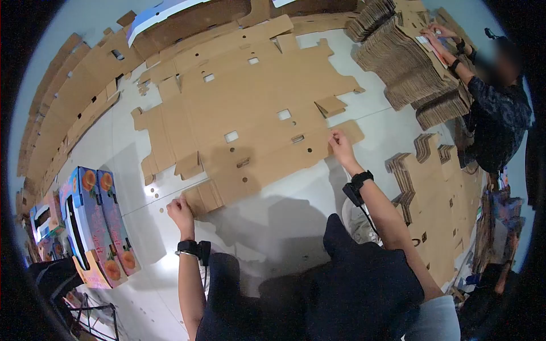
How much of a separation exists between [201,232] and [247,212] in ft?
0.52

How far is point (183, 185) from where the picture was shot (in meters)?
0.48

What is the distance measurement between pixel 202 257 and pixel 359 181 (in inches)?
16.99

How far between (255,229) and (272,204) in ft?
0.28

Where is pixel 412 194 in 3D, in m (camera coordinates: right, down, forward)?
(0.485, 0.098, 0.465)

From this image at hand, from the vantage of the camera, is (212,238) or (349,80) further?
(349,80)

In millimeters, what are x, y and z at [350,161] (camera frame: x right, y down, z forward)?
(191, -13, 404)

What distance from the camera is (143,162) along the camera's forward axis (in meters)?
0.46

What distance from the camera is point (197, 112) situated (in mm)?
519

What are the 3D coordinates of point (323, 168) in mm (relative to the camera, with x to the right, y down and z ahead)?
(146, 5, 507)

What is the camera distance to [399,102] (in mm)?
531

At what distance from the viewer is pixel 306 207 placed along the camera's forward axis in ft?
1.60

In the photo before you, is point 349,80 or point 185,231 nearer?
point 185,231

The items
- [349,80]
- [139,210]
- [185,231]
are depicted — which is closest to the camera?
[185,231]

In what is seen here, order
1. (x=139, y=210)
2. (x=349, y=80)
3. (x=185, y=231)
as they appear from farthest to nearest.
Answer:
1. (x=349, y=80)
2. (x=139, y=210)
3. (x=185, y=231)

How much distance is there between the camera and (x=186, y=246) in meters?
0.35

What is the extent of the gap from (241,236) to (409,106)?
2.828 feet

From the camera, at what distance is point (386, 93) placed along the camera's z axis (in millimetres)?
575

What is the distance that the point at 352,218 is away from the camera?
443 mm

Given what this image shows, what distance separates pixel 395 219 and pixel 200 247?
0.45 metres

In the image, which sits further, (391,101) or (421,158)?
(391,101)

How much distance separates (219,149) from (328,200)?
358 mm

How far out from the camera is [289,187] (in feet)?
1.59
